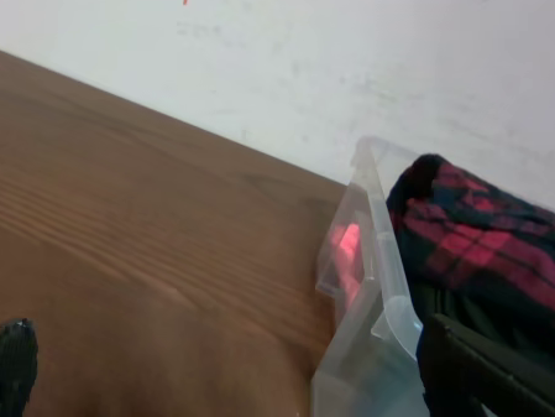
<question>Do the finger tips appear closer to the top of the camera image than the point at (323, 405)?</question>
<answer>yes</answer>
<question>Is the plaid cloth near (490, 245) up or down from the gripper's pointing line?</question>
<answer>down</answer>
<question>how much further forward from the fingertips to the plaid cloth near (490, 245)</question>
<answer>approximately 5.8 in</answer>
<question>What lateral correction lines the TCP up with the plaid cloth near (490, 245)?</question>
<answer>right 6.9 in</answer>
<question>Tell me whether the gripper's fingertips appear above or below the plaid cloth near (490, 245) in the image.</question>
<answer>below</answer>
